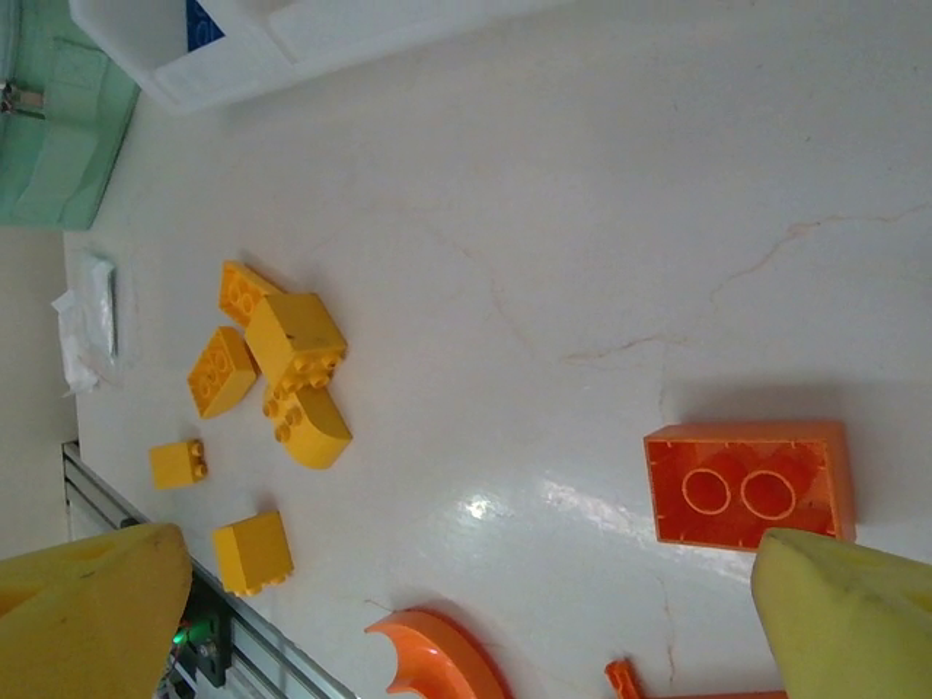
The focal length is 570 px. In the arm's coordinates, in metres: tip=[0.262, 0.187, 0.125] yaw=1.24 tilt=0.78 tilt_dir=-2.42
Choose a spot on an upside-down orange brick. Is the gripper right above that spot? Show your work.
Upside-down orange brick: at (750, 482)
Where the gripper would land: (681, 441)
Offset right in the image ≈ 0.019 m
Offset up in the image ≈ -0.008 m
Image right, in the arm's axes = (cos(yaw), sin(yaw)) = (cos(1.24), sin(1.24)) = (0.325, 0.946)
Image up, in the arm's axes = (-sin(yaw), cos(yaw)) = (-0.946, 0.325)
Move = offset right × image right + offset up × image up = 0.019 × (0.325, 0.946) + (-0.008) × (-0.946, 0.325) = (0.014, 0.015) m
Target = tip + move = (0.262, 0.187) + (0.014, 0.015) = (0.276, 0.202) m
Distance to move = √(0.014² + 0.015²) = 0.021 m
Lined up (within 0.02 m)? 0.021 ≥ 0.02, so no
